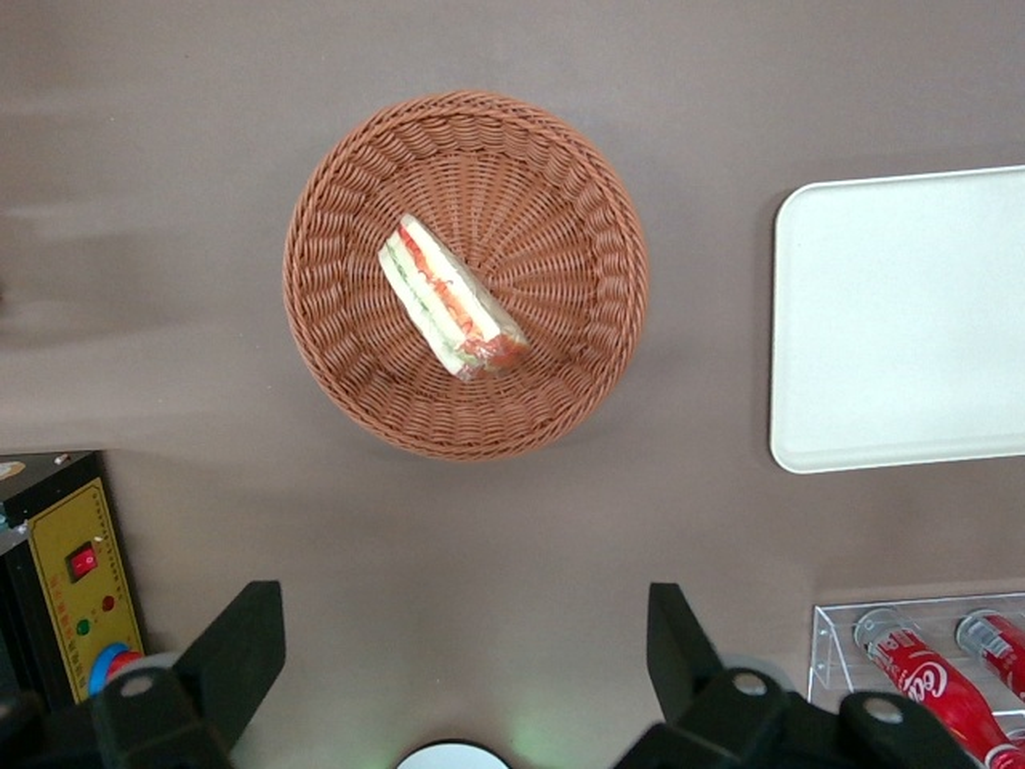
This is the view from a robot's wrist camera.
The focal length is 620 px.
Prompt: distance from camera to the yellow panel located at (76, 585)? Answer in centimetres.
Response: 53.8 cm.

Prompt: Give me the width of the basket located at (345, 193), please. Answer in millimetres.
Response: 290 mm.

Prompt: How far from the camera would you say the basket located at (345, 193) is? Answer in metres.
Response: 0.501 m.

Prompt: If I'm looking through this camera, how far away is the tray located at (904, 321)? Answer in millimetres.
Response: 564 mm.

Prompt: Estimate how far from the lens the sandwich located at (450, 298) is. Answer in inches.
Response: 18.0 in.

